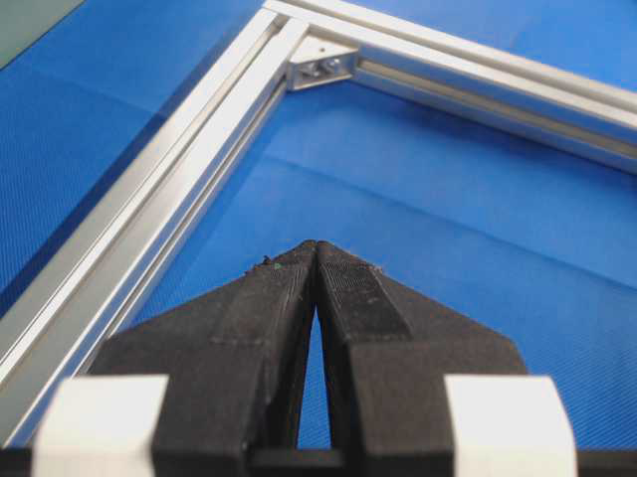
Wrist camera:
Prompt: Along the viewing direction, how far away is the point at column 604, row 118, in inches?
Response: The camera is 12.5in from the point at column 604, row 118.

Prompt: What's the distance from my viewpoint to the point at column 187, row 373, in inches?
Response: 2.7in from the camera.

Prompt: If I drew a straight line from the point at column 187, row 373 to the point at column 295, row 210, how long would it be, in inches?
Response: Somewhere around 9.0in.

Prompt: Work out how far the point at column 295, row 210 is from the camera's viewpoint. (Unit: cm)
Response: I'd say 29.5cm.

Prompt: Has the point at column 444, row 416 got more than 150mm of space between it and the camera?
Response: no

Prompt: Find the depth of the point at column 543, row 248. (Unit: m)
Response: That's 0.297m.

